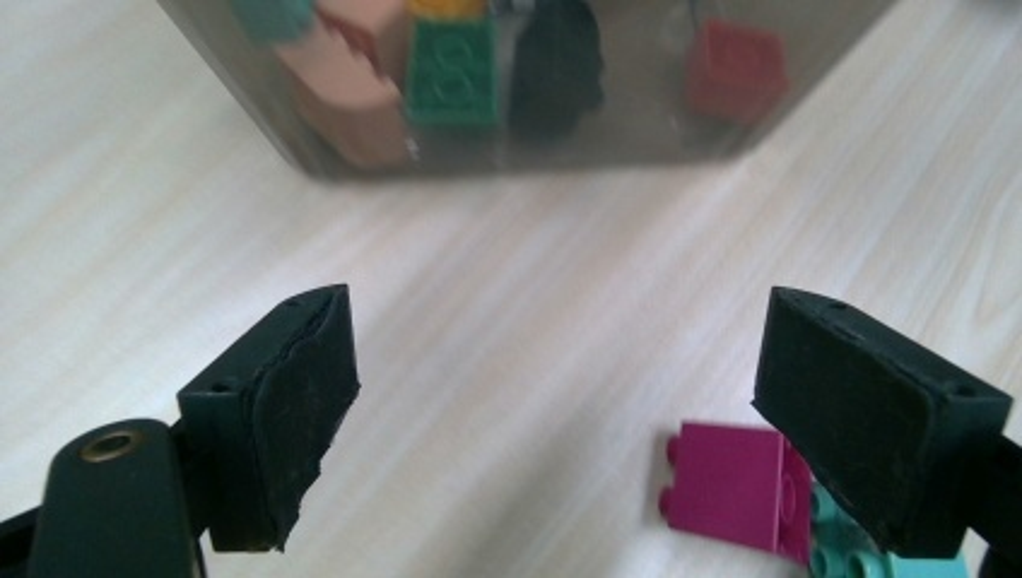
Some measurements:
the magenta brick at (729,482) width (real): 4 cm.
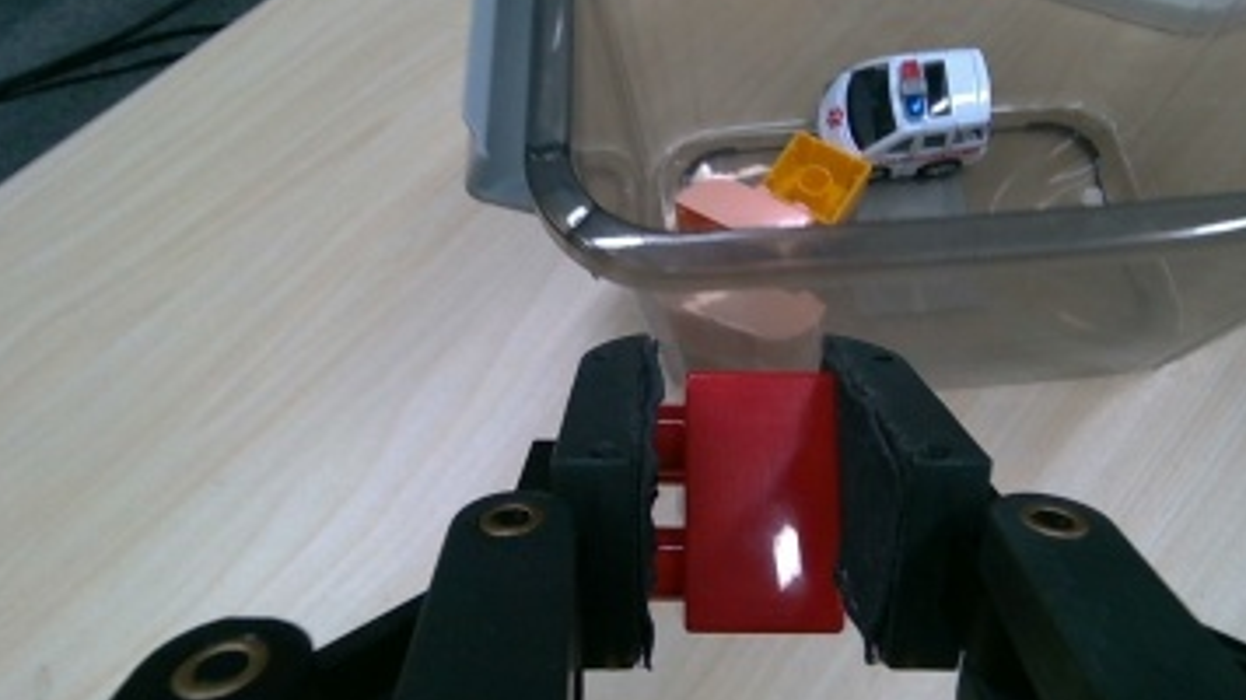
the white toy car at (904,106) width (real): 6 cm.
